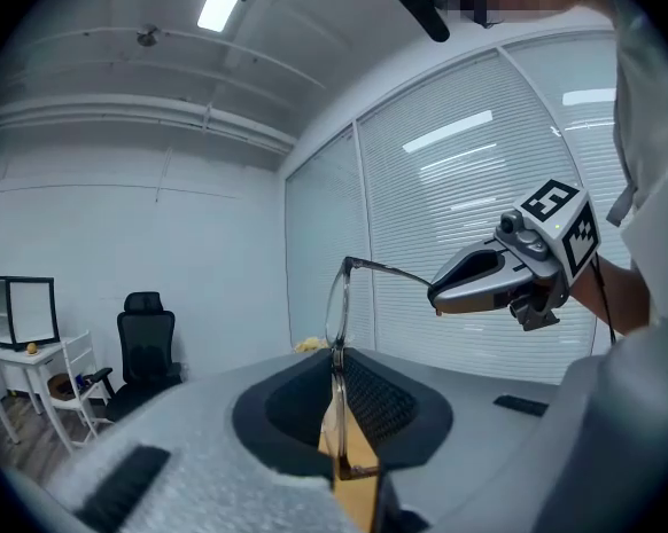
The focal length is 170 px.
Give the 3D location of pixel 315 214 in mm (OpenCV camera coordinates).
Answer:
(-165, -451, 1466)

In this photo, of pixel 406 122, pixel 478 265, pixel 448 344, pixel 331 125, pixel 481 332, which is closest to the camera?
pixel 478 265

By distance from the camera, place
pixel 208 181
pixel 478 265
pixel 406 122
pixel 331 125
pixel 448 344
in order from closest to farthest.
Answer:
pixel 478 265 → pixel 448 344 → pixel 406 122 → pixel 331 125 → pixel 208 181

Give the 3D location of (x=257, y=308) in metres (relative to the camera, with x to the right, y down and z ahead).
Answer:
(-0.812, 0.454, 1.734)

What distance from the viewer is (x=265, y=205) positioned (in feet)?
6.285

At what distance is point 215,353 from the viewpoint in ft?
4.742

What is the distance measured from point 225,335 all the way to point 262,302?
51.3cm

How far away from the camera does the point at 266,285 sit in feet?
5.973

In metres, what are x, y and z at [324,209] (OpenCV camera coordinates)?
(-0.080, -0.470, 1.372)

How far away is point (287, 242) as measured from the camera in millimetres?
1828

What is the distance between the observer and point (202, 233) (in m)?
1.487

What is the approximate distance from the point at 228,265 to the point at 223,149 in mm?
1419

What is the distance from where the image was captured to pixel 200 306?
142.0 cm

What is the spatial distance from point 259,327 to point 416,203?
5.925 ft

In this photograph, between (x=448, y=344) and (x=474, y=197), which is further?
(x=448, y=344)

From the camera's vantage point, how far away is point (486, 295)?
0.125m

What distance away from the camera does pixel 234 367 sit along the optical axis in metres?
1.527

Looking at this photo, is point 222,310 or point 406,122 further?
point 222,310

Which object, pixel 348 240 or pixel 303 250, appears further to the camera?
pixel 303 250

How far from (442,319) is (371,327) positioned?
423mm

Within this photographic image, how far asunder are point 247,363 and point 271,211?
1744 millimetres

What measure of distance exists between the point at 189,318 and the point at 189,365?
1.600 feet

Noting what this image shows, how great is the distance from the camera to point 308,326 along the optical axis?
1546 millimetres
